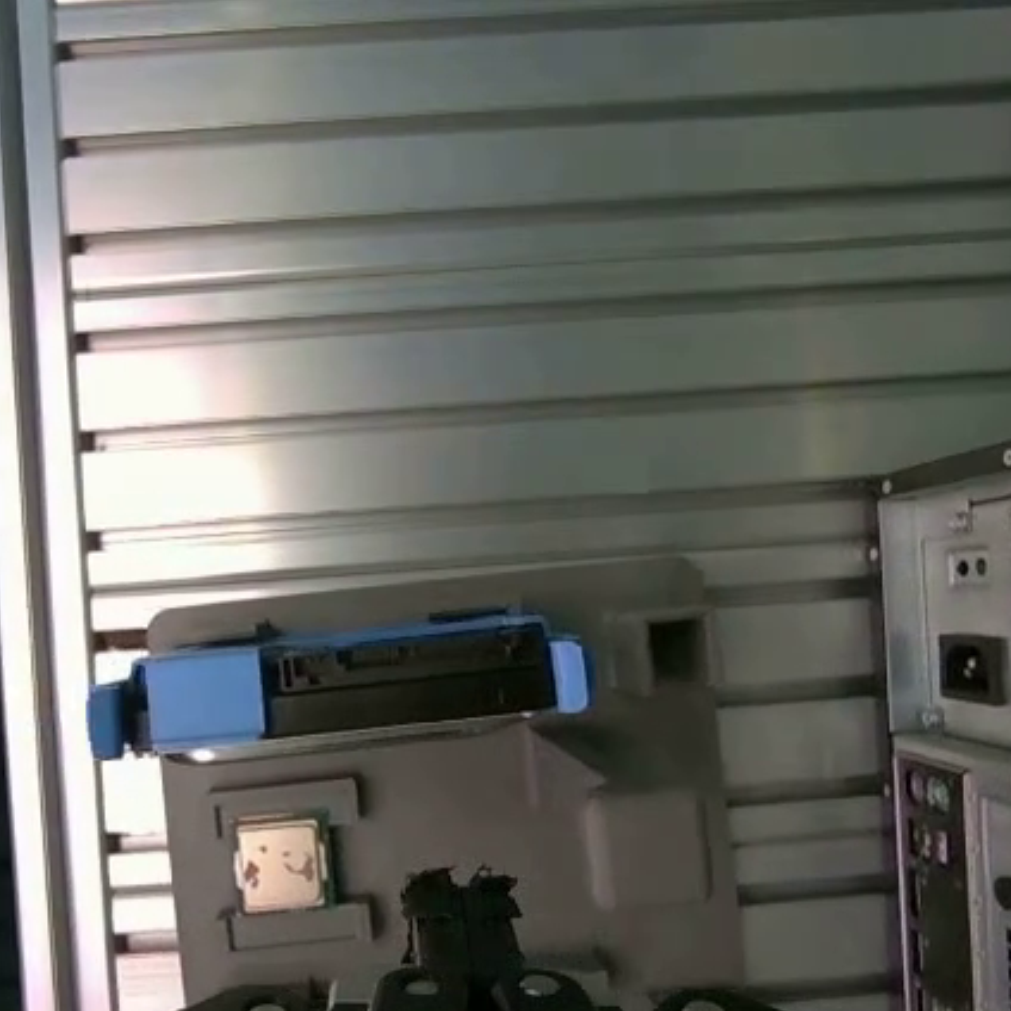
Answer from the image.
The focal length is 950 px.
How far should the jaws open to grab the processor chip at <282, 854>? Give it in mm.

34 mm

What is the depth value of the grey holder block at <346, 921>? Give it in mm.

353 mm

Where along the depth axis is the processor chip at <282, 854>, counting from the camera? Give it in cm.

35.0 cm

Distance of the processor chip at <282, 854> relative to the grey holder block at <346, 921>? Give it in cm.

3.5 cm

